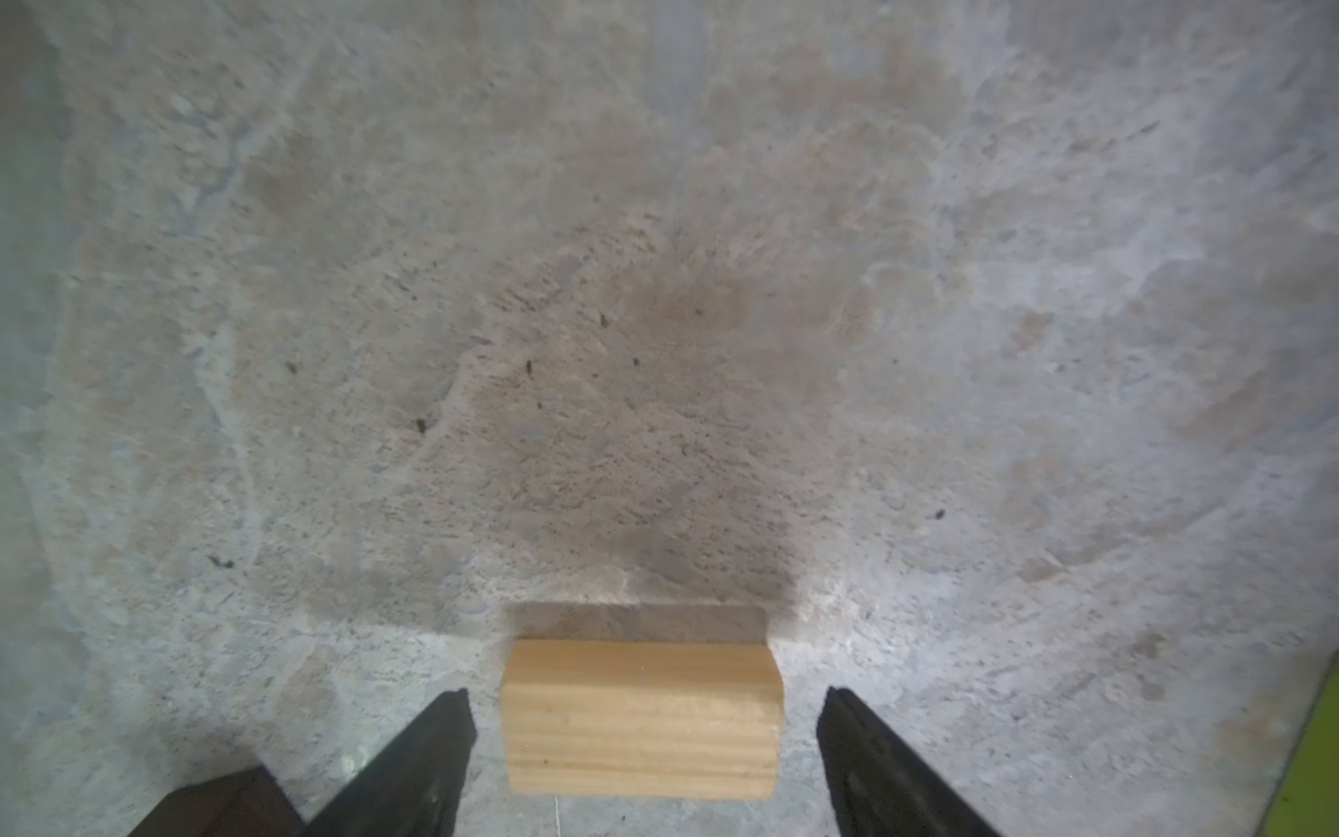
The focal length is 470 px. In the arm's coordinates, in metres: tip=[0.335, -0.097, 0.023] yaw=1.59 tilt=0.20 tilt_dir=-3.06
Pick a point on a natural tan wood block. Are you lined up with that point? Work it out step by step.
Natural tan wood block: at (625, 719)
Spot straight below the gripper: (643, 700)
Error right in the picture ≈ -0.004 m
Error up in the picture ≈ -0.004 m
Picture right, in the arm's axes = (cos(yaw), sin(yaw)) = (cos(1.59), sin(1.59)) = (-0.019, 1.000)
Picture up, in the arm's axes = (-sin(yaw), cos(yaw)) = (-1.000, -0.019)
Move = error right × picture right + error up × picture up = -0.004 × (-0.019, 1.000) + (-0.004) × (-1.000, -0.019) = (0.004, -0.004) m
Goal = tip + move = (0.335, -0.097) + (0.004, -0.004) = (0.339, -0.101) m
Length of the move = √(0.004² + (-0.004)²) = 0.006 m
Lined up (within 0.02 m)? 0.006 < 0.02, so yes
